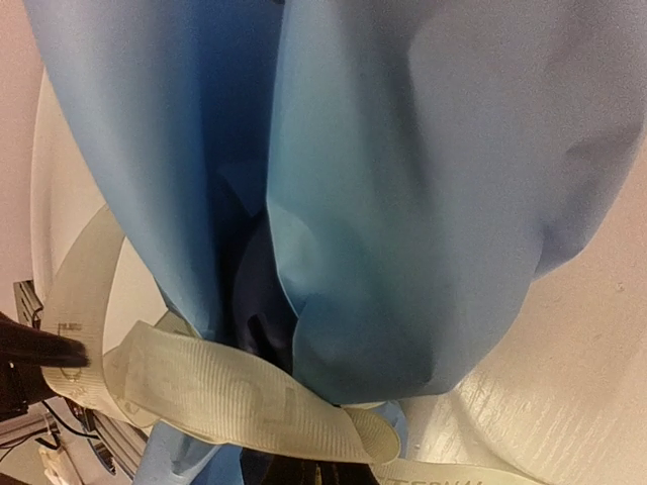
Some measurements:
Looking at this photo, what's the depth of the surface at (515, 344)? Report lengths in cm. No need to be exact.
10 centimetres
How far does the camera sit from the surface at (219, 282)? Report lengths in cm. No need to be exact.
7 centimetres
need distance the surface at (69, 216) to the surface at (37, 423)
Report lengths in cm. No need to be exact.
53 centimetres
How far does the camera sit from the surface at (561, 361)? Report lengths in cm. No need to be exact.
10 centimetres
